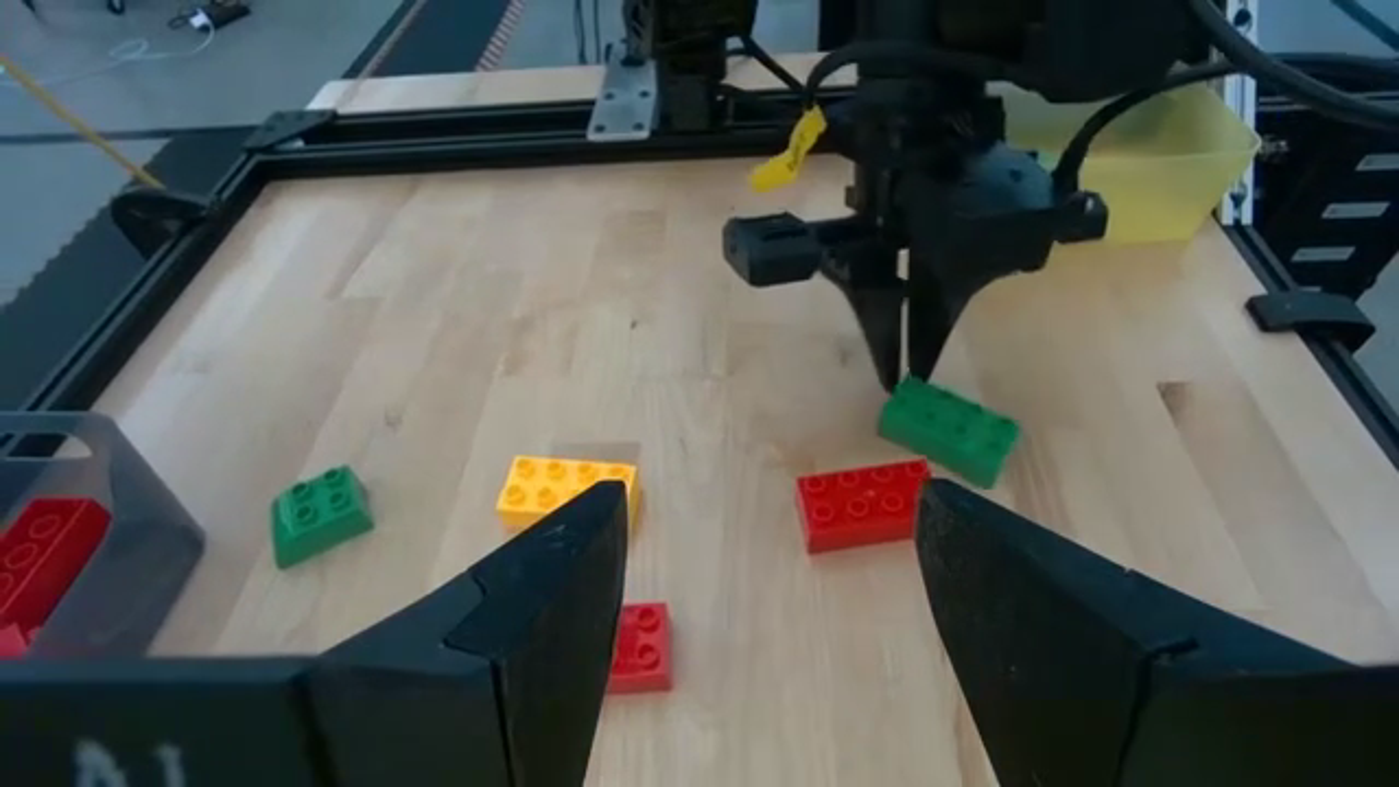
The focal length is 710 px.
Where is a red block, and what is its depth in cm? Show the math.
Pixel: (857, 503)
Edges: (861, 469), (872, 543)
Apparent size = √((872 - 861)² + (543 - 469)²) = 75 px
Actual size ≈ 3.5 cm
Distance = focal length · actual size / apparent size = 710 · 3.5 / 75 = 33.1 cm
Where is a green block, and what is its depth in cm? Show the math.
Pixel: (941, 425)
Edges: (891, 398), (1005, 458)
Apparent size = √((1005 - 891)² + (458 - 398)²) = 129 px
Actual size ≈ 6.2 cm
Distance = focal length · actual size / apparent size = 710 · 6.2 / 129 = 34.1 cm
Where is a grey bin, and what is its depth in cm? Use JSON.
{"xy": [119, 600], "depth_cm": 30.7}
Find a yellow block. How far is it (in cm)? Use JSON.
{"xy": [547, 479], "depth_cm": 34.8}
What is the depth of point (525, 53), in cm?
273.6
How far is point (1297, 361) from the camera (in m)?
0.389
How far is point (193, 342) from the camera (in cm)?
46.4
